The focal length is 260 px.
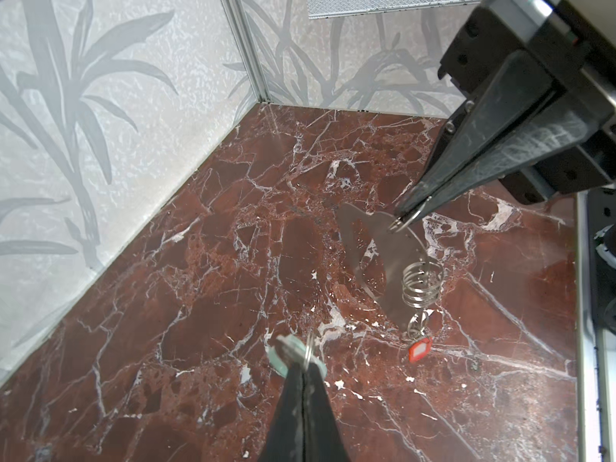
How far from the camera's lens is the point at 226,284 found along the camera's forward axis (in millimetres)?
426

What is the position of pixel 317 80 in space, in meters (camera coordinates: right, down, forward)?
(0.025, -0.380, 0.700)

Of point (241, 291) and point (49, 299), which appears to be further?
point (49, 299)

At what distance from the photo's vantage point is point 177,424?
0.325m

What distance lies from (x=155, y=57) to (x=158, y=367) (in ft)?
1.810

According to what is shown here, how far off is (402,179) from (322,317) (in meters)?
0.274

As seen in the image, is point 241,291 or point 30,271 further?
point 30,271

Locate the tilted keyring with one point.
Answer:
[380, 256]

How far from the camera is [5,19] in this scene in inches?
14.00

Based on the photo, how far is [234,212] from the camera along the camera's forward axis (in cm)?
51.8

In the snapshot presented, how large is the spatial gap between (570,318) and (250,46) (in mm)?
827

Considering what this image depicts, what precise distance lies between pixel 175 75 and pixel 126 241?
0.360m

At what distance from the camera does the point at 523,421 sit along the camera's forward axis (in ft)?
0.860

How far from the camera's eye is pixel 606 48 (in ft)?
0.351

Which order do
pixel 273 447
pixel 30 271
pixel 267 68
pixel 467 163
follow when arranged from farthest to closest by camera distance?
pixel 267 68 > pixel 30 271 > pixel 467 163 > pixel 273 447

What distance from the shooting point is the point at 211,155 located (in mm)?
650

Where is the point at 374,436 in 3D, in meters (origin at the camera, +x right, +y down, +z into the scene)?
(0.071, 0.206, 0.280)

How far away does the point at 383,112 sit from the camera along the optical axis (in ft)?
1.970
